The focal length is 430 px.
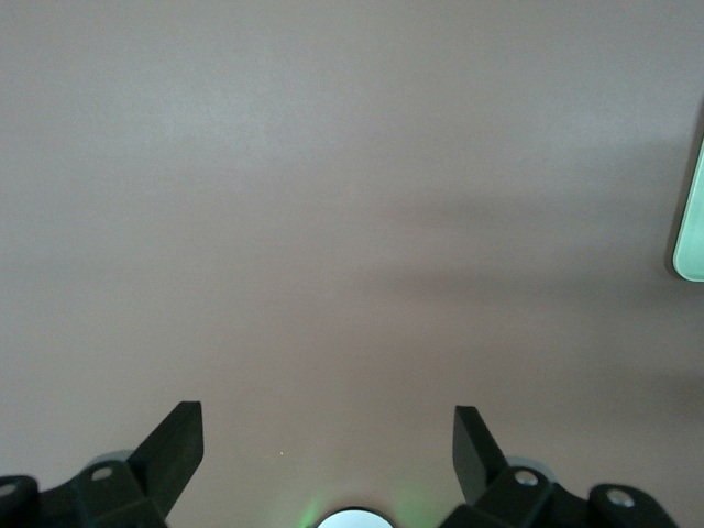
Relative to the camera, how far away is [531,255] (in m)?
0.594

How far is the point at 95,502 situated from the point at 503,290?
0.578 meters

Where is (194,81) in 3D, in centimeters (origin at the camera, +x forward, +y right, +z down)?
(55.0, -20.9, -24.3)

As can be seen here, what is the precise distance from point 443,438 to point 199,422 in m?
0.591

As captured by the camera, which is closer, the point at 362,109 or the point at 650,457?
the point at 362,109

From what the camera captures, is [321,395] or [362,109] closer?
[362,109]

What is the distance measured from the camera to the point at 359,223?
1.933 feet

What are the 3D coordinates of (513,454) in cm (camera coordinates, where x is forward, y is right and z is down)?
(66.9, 24.9, 29.4)

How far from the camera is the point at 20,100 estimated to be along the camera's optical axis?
560 millimetres

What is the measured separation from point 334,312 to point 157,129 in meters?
0.347

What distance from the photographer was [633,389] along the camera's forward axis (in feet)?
2.094

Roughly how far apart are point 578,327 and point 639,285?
10.2cm

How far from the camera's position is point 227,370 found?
648 mm

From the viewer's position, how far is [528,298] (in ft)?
1.999

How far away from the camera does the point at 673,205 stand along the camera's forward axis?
0.573 metres

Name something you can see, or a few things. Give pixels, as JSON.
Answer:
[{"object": "tray", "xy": [693, 231]}]

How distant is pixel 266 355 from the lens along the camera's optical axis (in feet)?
2.101

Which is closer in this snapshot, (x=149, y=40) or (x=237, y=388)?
(x=149, y=40)
